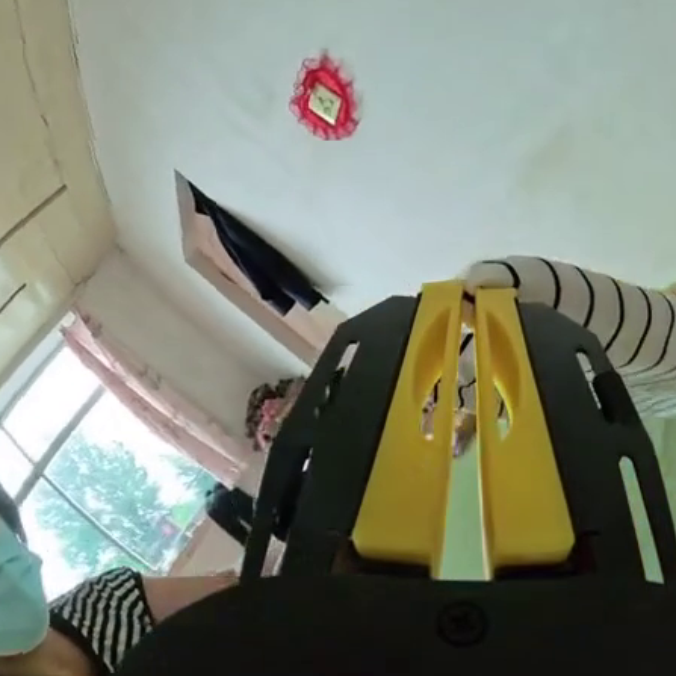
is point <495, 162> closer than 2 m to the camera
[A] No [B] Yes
B

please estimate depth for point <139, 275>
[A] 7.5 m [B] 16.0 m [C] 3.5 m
C

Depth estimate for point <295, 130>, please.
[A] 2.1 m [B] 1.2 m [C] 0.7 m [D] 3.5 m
B

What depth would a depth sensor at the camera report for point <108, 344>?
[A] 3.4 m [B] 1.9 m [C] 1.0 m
A

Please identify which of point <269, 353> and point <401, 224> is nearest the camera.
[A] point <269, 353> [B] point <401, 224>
B

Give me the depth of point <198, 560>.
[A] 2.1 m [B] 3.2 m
B

